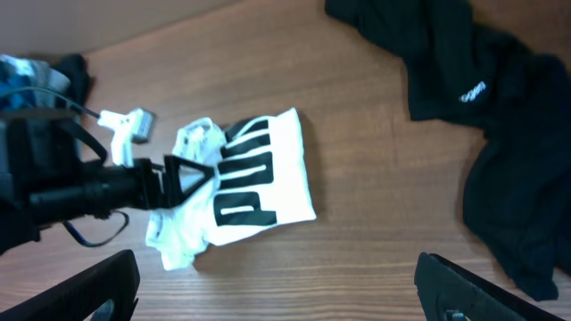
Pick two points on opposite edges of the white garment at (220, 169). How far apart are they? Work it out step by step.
Actual span ≈ 18.6 cm
Edges: (213, 124), (233, 241)
Span in the image = √((233 − 213)² + (241 − 124)²) = 119 px
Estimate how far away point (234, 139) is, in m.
0.440
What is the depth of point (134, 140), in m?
0.368
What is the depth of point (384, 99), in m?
0.426
